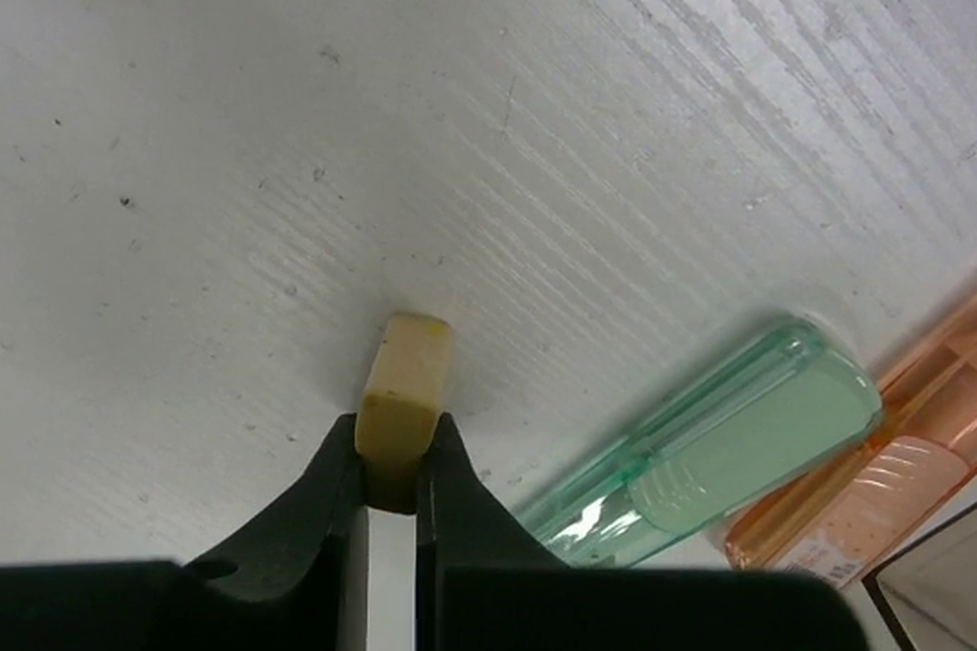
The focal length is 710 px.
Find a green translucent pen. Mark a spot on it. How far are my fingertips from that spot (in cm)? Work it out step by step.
Where the fingertips would meet: pixel (399, 428), depth ≈ 14.9 cm
Green translucent pen: pixel (789, 402), depth ≈ 13.1 cm
Forward = object depth - fingertip depth = 13.1 - 14.9 = -1.8 cm
Right of the fingertips ≈ 7.3 cm
Down from the fingertips ≈ -0.7 cm
Distance = √(forward² + right² + down²) = √((-1.8)² + 7.3² + (-0.7)²) = 7.6 cm
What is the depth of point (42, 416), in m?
0.159
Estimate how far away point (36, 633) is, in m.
0.032
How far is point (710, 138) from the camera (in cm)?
12.1
